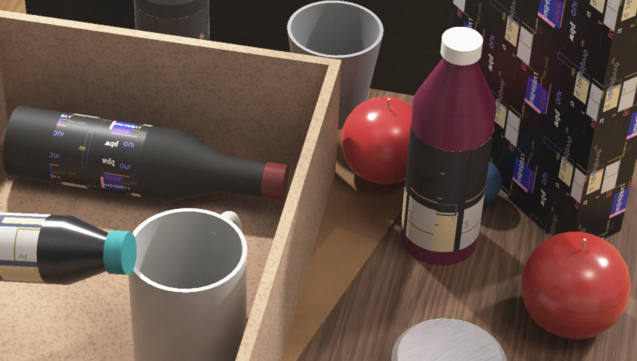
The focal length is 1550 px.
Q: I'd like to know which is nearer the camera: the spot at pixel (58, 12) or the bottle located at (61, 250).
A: Pretty sure it's the bottle located at (61, 250).
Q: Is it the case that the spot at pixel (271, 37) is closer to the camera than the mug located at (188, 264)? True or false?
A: False
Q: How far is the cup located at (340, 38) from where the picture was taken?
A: It's about 1.39 m away.
